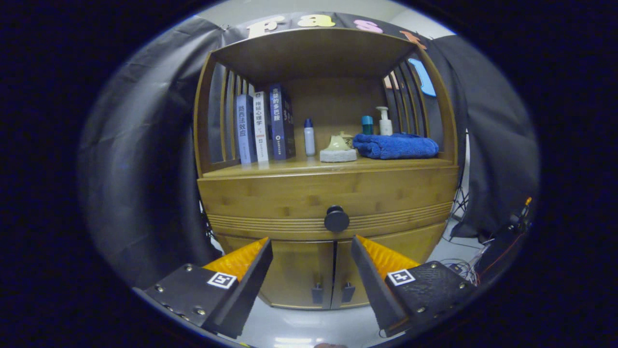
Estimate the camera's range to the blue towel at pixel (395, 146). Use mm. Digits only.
276
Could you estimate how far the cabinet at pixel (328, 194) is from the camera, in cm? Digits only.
25
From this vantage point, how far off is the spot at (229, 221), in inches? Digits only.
11
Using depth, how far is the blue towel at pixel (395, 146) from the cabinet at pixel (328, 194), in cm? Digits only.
17
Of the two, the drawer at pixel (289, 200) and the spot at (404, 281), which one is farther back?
drawer at pixel (289, 200)
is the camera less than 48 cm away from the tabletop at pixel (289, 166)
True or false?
true
